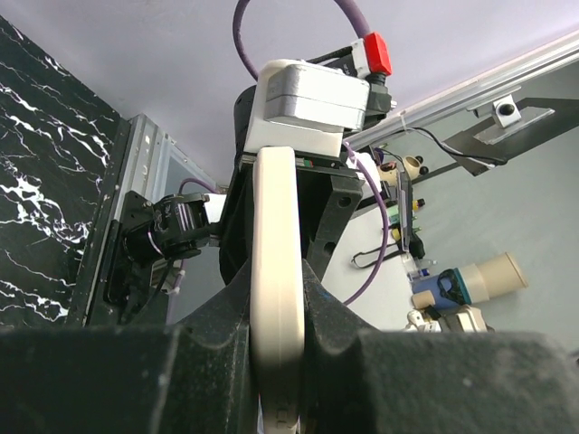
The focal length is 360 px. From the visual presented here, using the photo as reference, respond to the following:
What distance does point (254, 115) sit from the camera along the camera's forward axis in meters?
0.188

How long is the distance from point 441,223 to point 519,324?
0.844 m

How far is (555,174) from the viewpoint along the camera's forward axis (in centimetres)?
243.7

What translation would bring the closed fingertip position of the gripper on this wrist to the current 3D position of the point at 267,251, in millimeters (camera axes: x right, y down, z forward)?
(-2, -10, -61)

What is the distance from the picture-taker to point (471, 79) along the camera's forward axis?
69.7cm

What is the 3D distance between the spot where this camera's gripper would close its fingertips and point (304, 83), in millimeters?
79

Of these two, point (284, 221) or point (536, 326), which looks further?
point (536, 326)

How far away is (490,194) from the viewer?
2.588 meters

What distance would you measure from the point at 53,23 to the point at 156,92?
177mm

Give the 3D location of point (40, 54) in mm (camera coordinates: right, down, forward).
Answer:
(-368, -251, 530)

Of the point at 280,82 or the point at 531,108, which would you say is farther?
the point at 531,108

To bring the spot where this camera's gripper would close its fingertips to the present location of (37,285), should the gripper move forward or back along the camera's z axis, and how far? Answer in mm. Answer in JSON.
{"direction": "forward", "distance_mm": 259}

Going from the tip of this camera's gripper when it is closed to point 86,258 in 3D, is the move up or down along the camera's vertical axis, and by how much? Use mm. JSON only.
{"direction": "down", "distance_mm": 34}

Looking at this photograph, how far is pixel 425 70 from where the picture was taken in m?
0.674

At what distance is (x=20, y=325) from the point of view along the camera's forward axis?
0.378 m

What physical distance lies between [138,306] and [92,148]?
0.258m

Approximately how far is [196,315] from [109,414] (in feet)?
0.181

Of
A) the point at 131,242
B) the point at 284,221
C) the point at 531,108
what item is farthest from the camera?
the point at 531,108

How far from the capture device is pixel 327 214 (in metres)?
0.212

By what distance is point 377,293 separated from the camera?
236.4 cm

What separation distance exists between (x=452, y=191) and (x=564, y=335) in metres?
1.201

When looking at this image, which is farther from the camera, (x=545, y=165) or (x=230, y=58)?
(x=545, y=165)

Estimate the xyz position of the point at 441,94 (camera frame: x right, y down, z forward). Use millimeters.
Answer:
(321, -255, 714)

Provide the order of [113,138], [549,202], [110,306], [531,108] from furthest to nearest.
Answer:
[549,202] → [531,108] → [113,138] → [110,306]

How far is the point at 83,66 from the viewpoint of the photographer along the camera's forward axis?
582 millimetres

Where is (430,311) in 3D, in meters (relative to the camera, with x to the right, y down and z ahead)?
(0.929, 0.578, 2.223)

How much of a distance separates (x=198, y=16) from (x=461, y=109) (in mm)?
533
